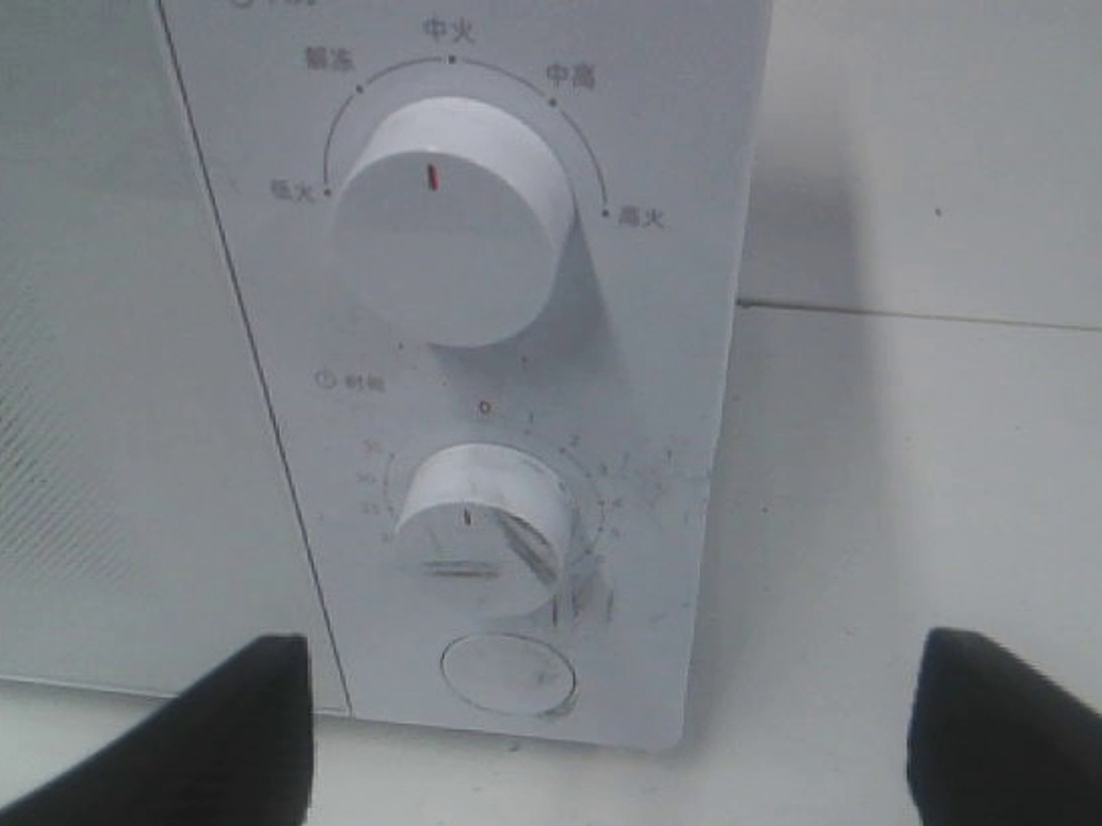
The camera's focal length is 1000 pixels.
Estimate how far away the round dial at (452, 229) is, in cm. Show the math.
Real size ~ 3.9 cm
Endpoints: (398, 326), (514, 119)
Size in pixels = sqrt((514 - 398)**2 + (326 - 119)**2) = 237 px
Depth = focal length * real size / size in pixels = 1000 * 3.9 / 237 = 16.5 cm
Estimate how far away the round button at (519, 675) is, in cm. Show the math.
Real size ~ 3.4 cm
Endpoints: (445, 675), (574, 675)
Size in pixels = 574 - 445 = 129 px
Depth = focal length * real size / size in pixels = 1000 * 3.4 / 129 = 26.4 cm
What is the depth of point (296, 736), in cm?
11.2
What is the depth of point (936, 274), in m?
0.497
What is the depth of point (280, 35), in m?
0.157
